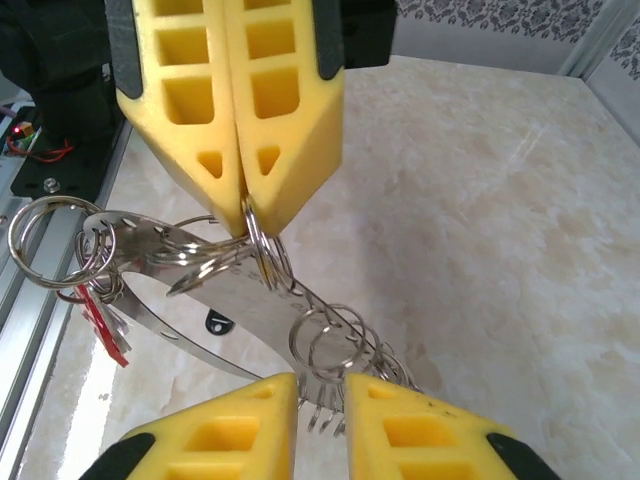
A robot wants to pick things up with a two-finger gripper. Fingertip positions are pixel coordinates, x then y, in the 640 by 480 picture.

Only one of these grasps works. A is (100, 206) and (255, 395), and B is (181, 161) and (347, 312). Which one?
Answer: A

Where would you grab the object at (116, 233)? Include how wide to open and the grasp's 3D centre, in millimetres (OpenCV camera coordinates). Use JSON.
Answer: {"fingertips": [[69, 363], [221, 237]], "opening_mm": 58, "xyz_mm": [-51, 15, 121]}

